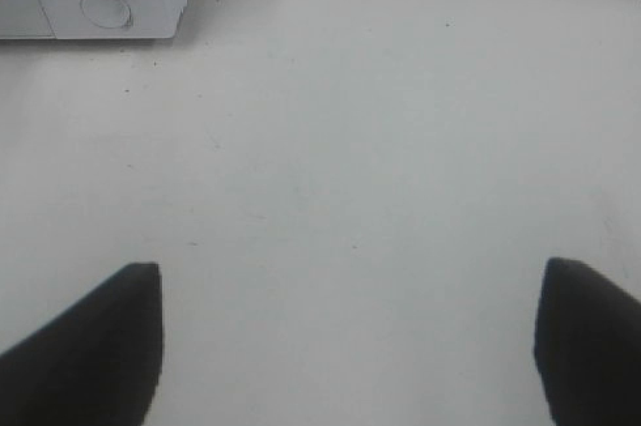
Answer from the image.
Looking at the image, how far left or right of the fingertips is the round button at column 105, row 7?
6.9 inches left.
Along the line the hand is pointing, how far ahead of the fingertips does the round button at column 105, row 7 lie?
15.5 inches.
